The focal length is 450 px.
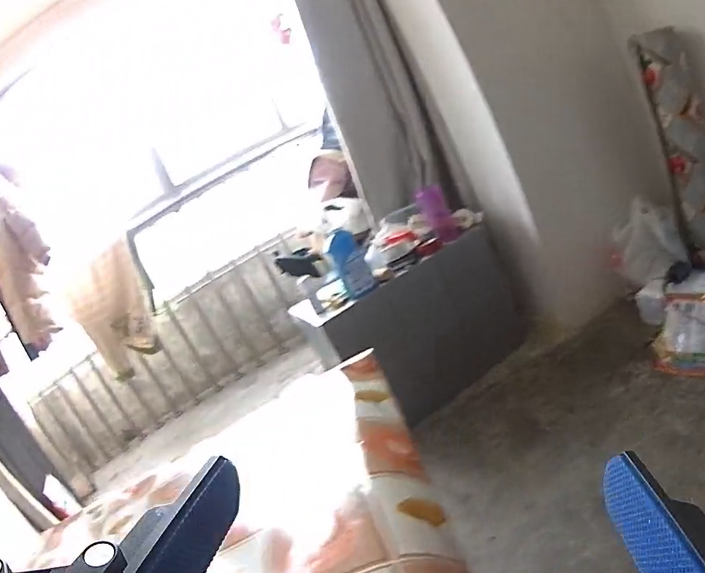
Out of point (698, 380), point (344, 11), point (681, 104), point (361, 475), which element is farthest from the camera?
point (344, 11)

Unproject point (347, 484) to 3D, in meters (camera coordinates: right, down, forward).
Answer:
(-0.008, 0.162, 0.344)

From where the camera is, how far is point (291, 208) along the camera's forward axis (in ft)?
8.060

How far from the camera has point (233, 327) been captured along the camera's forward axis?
2465 mm

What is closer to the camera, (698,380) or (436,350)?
(698,380)

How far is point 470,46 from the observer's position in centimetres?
107.8

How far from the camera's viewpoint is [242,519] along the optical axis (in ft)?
1.207

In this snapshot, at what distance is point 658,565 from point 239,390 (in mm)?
2377

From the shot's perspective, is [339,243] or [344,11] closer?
[339,243]

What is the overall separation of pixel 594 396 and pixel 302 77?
7.804 ft

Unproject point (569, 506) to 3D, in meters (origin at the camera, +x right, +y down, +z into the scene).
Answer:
(0.402, 0.415, 0.700)

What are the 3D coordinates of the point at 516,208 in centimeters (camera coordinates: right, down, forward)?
(46.8, -23.4, 122.7)

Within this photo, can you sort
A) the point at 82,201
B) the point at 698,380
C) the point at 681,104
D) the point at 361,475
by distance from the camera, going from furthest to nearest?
the point at 82,201, the point at 681,104, the point at 698,380, the point at 361,475

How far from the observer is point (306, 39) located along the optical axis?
4.315 ft

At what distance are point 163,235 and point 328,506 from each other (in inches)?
89.19

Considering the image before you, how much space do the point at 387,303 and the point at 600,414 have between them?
60.4 cm

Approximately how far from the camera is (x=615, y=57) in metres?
1.169

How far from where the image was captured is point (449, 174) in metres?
1.483

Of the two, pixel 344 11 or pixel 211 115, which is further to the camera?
pixel 211 115

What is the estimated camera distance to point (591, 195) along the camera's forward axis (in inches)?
47.41

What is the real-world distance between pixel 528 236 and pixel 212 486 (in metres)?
1.277

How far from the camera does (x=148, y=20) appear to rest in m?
2.195

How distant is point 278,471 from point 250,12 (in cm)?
276.9
